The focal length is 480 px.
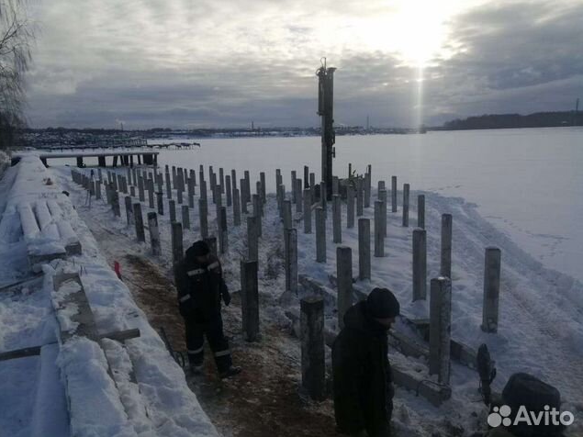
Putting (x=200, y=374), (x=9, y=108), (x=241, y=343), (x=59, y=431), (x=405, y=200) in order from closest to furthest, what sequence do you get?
(x=59, y=431) → (x=200, y=374) → (x=241, y=343) → (x=405, y=200) → (x=9, y=108)

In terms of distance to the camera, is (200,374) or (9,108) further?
(9,108)

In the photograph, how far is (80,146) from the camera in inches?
2588

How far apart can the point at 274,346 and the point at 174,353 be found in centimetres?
143

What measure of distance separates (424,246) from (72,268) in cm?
521

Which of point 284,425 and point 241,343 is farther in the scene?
point 241,343

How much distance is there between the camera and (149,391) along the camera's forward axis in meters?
3.86

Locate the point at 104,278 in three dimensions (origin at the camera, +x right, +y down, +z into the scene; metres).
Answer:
(-2.40, 0.77, 6.14)

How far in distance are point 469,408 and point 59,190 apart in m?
13.8

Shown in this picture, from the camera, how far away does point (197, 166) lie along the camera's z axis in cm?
3863

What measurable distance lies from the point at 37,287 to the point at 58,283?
0.96 metres

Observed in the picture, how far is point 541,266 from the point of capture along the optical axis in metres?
9.53

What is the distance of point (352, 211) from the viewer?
1297cm

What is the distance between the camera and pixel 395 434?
460 cm

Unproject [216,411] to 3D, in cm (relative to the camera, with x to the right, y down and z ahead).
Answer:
(-75, 192, 475)

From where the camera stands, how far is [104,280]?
6.08m

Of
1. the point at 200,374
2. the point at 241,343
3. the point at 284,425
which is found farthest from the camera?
the point at 241,343

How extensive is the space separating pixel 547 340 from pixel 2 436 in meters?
6.19

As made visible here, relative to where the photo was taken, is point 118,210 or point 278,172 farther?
point 278,172

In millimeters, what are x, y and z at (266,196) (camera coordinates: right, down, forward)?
(-1000, -907, 19329)

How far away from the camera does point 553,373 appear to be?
5.59 metres

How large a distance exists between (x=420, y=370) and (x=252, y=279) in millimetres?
2471

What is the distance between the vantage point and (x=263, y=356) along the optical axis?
242 inches
